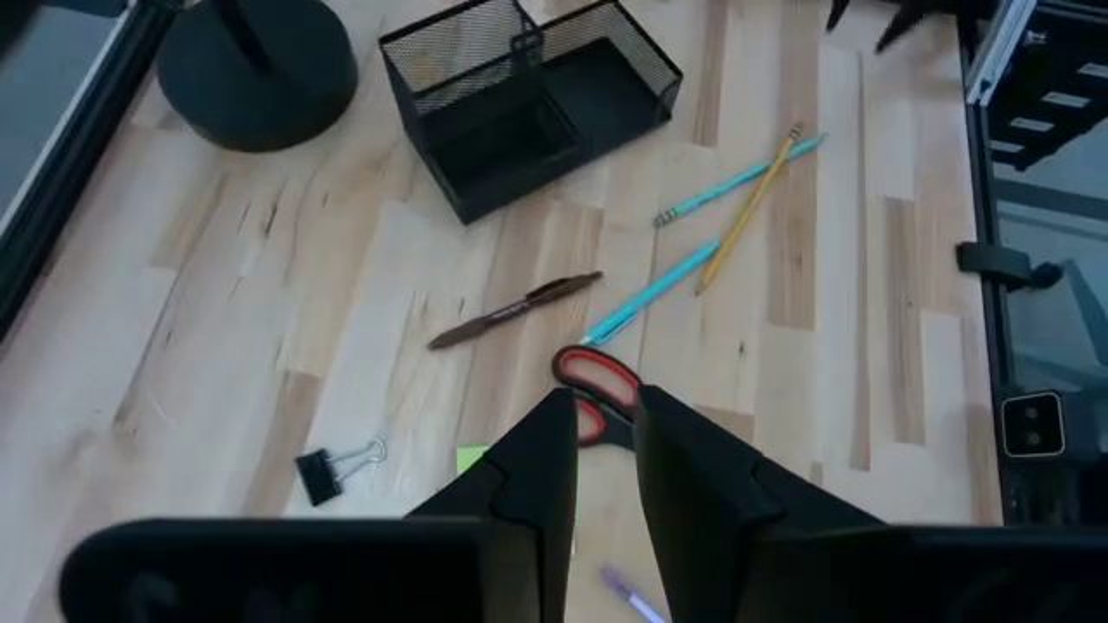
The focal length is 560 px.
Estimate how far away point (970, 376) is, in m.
0.437
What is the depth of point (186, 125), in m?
0.461
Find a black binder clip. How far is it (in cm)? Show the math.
Position in the image: (321, 478)
Endpoints: (303, 483), (386, 449)
Apparent size = sqrt((386 - 303)^2 + (483 - 449)^2) = 90 px
Real size ≈ 5.7 cm
Distance = focal length * real size / apparent size = 560 * 5.7 / 90 = 35.5 cm
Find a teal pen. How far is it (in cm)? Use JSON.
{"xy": [617, 321], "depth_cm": 42.7}
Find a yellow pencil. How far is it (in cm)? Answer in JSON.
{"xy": [793, 132], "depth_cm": 50.4}
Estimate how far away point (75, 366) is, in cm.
39.0
